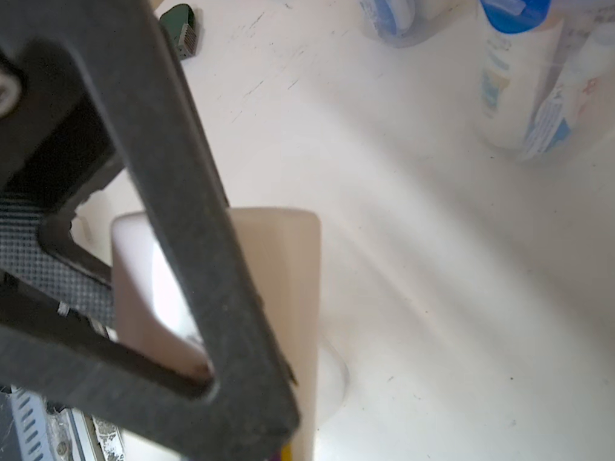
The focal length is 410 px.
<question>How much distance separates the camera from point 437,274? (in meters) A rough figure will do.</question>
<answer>0.29</answer>
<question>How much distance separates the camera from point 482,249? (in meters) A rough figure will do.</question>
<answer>0.29</answer>
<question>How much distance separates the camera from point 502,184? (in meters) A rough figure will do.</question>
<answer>0.30</answer>
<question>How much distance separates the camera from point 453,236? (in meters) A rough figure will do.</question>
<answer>0.30</answer>
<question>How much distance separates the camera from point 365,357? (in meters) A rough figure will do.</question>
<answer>0.28</answer>
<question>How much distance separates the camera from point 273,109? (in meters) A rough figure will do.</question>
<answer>0.38</answer>
